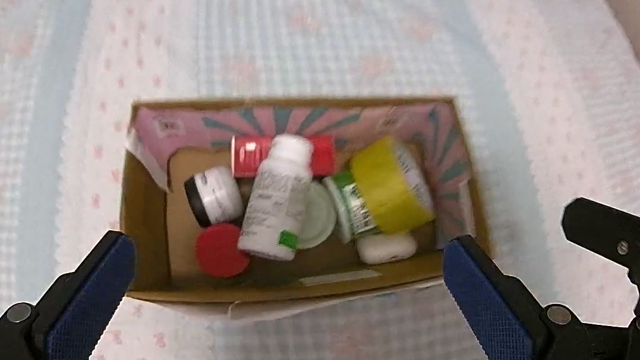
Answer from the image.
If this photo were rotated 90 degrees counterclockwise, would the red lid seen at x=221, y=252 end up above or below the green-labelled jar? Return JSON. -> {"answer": "below"}
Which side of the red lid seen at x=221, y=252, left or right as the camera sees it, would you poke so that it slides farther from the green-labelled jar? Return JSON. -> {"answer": "right"}
